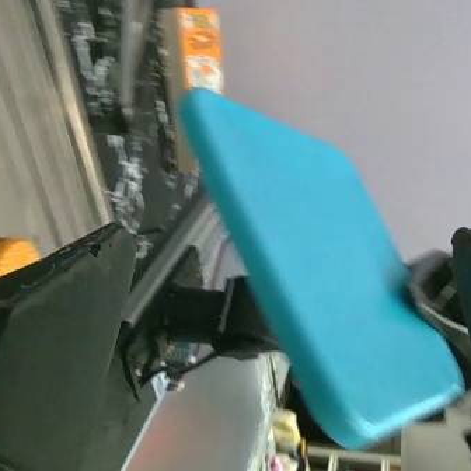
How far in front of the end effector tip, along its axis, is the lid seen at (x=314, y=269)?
4.7 cm
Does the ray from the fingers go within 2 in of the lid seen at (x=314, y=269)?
no
